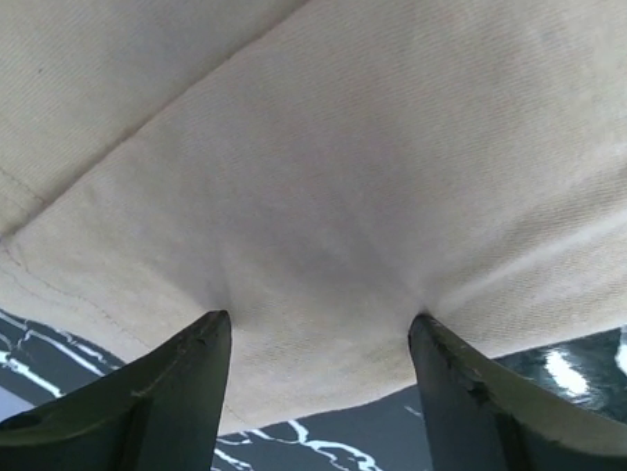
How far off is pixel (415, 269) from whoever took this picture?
About 13.5 cm from the camera.
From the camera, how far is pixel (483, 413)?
I'd say 8.5 cm.
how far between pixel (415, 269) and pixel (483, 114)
Looks like 4.4 cm.
